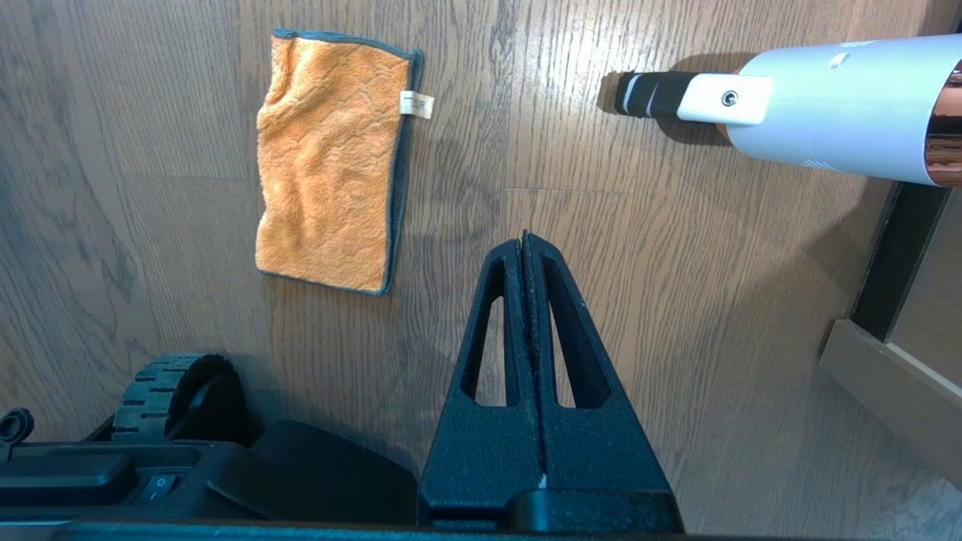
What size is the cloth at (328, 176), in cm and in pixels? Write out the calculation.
True size ≈ 23.7 cm
Opposite edges: (315, 281), (346, 36)
Apparent size = √((346 − 315)² + (281 − 36)²) = 247 px
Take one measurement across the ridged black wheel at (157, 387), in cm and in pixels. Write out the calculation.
True size ≈ 6.1 cm
Opposite edges: (140, 370), (183, 414)
Apparent size = √((183 − 140)² + (414 − 370)²) = 62 px
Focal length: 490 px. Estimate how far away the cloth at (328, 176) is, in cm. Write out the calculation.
Depth = focal length × true size / apparent size = 490 × 23.7 / 247 = 47.0 cm
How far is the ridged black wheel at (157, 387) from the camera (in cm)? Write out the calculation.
Depth = focal length × true size / apparent size = 490 × 6.1 / 62 = 48.2 cm
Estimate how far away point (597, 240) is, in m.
0.48
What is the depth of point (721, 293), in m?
0.50
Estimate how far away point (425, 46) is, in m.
0.42
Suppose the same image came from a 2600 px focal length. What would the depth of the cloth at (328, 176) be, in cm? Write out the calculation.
Depth = focal length × true size / apparent size = 2600 × 23.7 / 247 = 249.5 cm
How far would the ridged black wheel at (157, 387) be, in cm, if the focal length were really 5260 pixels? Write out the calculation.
Depth = focal length × true size / apparent size = 5260 × 6.1 / 62 = 517.5 cm
